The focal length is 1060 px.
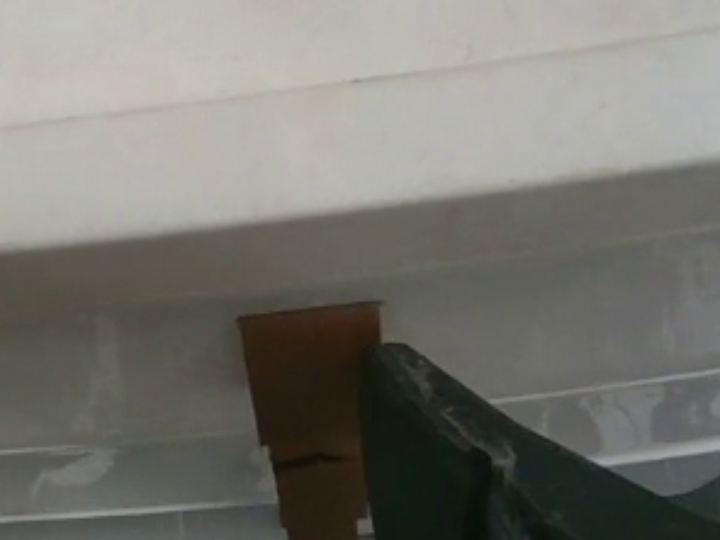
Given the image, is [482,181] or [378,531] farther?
[378,531]

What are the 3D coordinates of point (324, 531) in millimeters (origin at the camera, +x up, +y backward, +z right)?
(-49, -200, -7)

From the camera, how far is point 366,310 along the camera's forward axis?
0.142 m

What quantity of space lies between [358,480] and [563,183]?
0.081 metres

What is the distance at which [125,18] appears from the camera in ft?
0.529

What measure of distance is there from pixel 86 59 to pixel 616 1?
81 millimetres

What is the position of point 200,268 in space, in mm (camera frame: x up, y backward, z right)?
(0, -124, -19)

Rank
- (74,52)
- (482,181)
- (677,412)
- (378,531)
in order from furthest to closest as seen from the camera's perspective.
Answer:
(677,412)
(74,52)
(378,531)
(482,181)

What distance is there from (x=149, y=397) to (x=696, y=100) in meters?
0.093

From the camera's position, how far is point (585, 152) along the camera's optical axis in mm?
119

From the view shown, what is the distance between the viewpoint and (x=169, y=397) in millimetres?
170

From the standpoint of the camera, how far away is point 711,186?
125 mm

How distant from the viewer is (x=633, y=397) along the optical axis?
209mm

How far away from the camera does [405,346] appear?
15.0cm

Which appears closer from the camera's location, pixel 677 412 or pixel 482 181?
pixel 482 181

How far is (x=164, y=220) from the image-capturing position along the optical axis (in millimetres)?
115

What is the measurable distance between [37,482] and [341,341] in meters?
0.098

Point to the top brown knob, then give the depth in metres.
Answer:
[312, 424], 0.164 metres
